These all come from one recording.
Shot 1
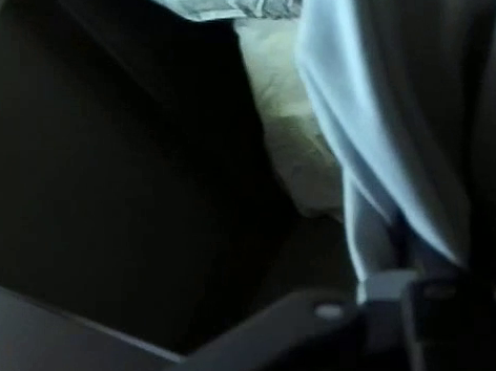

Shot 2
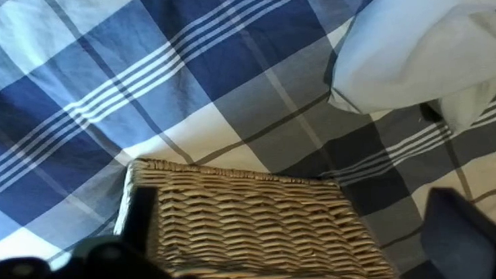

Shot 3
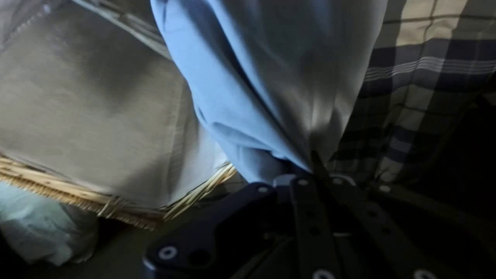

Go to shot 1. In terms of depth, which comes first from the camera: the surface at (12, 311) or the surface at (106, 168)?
The surface at (12, 311).
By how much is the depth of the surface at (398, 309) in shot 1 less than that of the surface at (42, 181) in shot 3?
276 millimeters.
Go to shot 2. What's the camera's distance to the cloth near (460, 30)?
About 575 millimeters.
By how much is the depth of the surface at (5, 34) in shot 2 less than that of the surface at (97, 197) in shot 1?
770 millimeters.
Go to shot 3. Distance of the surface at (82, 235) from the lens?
About 1176 millimeters.
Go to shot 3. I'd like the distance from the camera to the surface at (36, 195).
About 994 millimeters.
